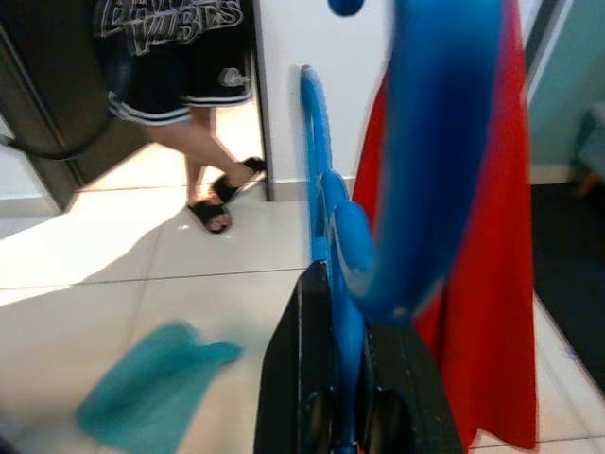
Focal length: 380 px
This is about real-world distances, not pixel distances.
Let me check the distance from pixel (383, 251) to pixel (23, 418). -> 1.146 m
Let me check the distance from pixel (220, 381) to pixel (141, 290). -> 0.393 m
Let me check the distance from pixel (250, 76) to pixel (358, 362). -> 1.060 m
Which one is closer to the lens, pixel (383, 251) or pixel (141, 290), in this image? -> Pixel (383, 251)
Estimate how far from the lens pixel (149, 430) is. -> 0.855 m
